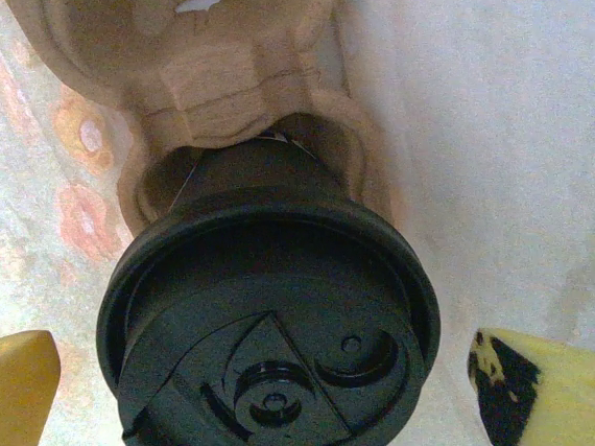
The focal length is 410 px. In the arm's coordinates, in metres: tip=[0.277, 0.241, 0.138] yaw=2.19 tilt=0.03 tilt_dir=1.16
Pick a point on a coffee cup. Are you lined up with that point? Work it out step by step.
Coffee cup: at (266, 326)
Where the gripper would land: (262, 351)
Error right in the picture ~ 0.001 m
Error up in the picture ~ 0.010 m
Picture right, in the arm's axes = (cos(yaw), sin(yaw)) = (cos(2.19), sin(2.19)) = (-0.580, 0.814)
Picture up, in the arm's axes = (-sin(yaw), cos(yaw)) = (-0.814, -0.580)
Move = error right * picture right + error up * picture up = 0.001 * (-0.580, 0.814) + 0.010 * (-0.814, -0.580) = (-0.009, -0.005) m
Target = tip + move = (0.277, 0.241) + (-0.009, -0.005) = (0.268, 0.236) m
Distance to move = sqrt((-0.009)**2 + (-0.005)**2) = 0.010 m
Lined up (within 0.02 m)? 0.010 < 0.02, so yes
